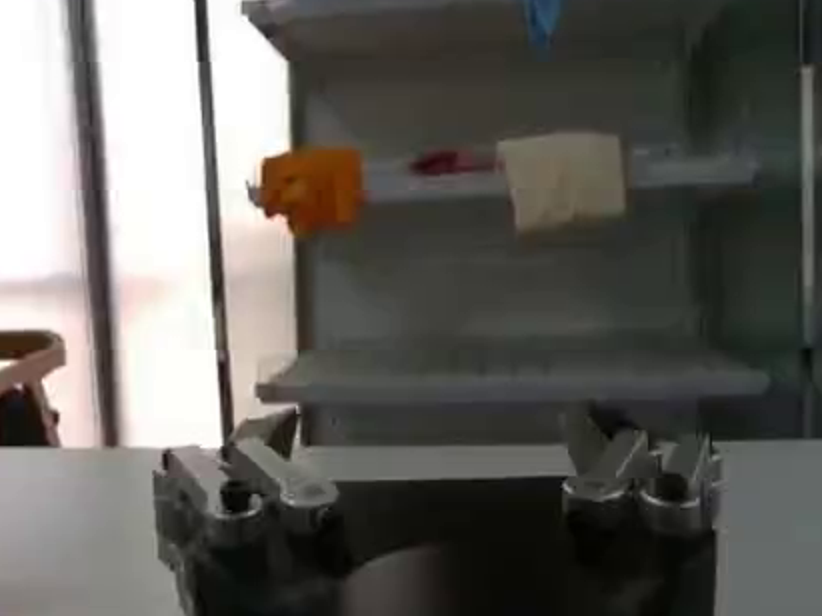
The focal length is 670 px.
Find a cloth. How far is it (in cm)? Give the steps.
Pixel: (565, 167)
Edges: (508, 187), (625, 168)
Span in the image = sqrt((625 - 508)^2 + (187 - 168)^2) = 119 px
True span ≈ 19.8 cm
Depth = focal length * true span / span in the image = 670 * 19.8 / 119 = 111.5 cm
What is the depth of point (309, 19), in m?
1.234
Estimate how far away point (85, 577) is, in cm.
42.9
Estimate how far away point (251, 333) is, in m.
1.827
